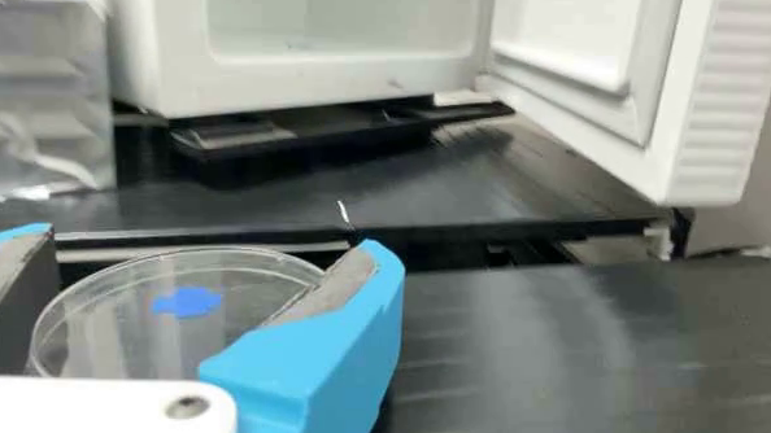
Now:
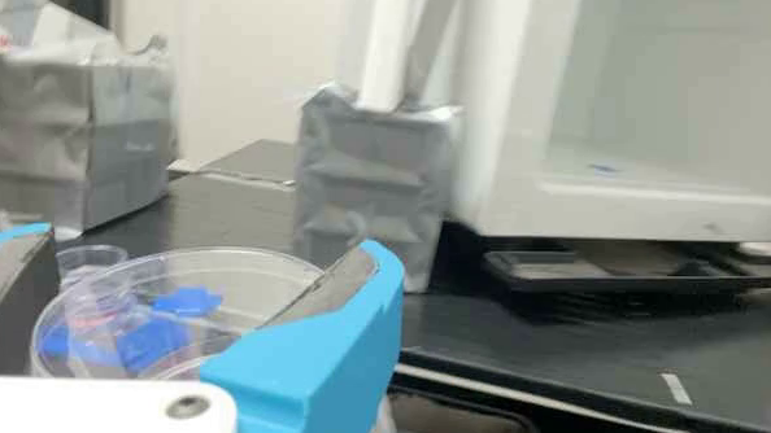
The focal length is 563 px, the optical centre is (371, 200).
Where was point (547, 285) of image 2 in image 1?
[230, 152]
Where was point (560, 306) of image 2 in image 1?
[260, 174]
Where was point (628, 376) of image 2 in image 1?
[303, 213]
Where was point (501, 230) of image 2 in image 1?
[184, 110]
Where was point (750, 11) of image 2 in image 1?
out of view
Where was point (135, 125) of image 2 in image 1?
out of view
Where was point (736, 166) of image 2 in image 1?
[420, 32]
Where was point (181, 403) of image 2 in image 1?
on the gripper
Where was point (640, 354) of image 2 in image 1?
[320, 195]
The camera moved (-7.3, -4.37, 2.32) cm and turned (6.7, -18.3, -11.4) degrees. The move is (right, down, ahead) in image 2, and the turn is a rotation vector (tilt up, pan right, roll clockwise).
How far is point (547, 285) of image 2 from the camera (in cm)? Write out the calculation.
In image 1: (230, 152)
Lens distortion: small
Without the rotation = (230, 152) rotated by (-6.7, 18.3, 11.4) degrees = (417, 210)
Parallax in x = 417 - 547 = -130 px
Pixels from centre = 417 - 371 = 46 px
Depth = (focal length × move right - pixels from centre × move ahead) / parallax = (563 × (-7.3) - 46 × 2.32) / (-130) = (-4109.9 - 106.72) / (-130) = -4216.62 / (-130) = 32.4 cm
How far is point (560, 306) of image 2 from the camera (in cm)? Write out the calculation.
In image 1: (260, 174)
Lens distortion: small
Without the rotation = (260, 174) rotated by (-6.7, 18.3, 11.4) degrees = (441, 237)
Parallax in x = 441 - 560 = -119 px
Pixels from centre = 441 - 371 = 70 px
Depth = (focal length × move right - pixels from centre × move ahead) / parallax = (563 × (-7.3) - 70 × 2.32) / (-119) = (-4109.9 - 162.4) / (-119) = -4272.3 / (-119) = 35.9 cm
